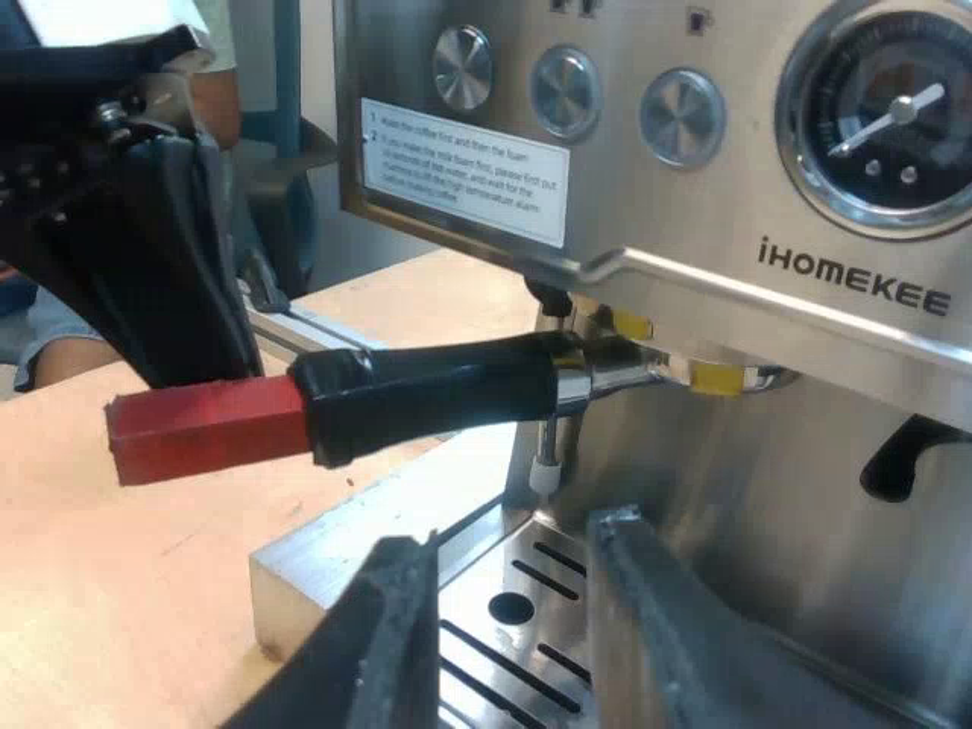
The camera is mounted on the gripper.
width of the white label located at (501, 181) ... 25 millimetres.
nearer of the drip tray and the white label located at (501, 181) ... The white label.
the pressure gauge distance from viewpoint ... 178 millimetres.
